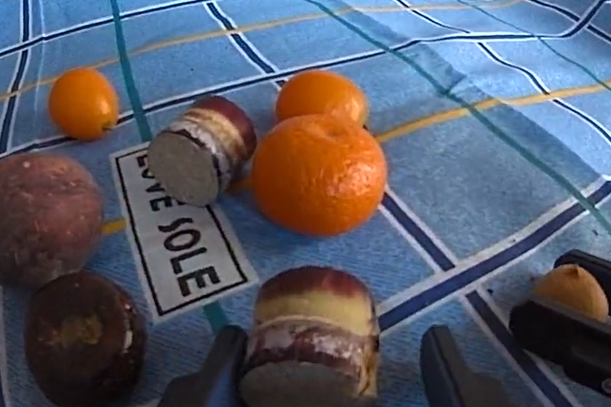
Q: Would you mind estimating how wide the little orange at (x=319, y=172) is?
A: 4.4cm
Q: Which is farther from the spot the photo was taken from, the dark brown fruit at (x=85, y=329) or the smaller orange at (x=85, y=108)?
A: The smaller orange
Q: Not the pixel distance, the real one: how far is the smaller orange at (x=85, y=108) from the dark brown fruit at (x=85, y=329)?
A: 12.7cm
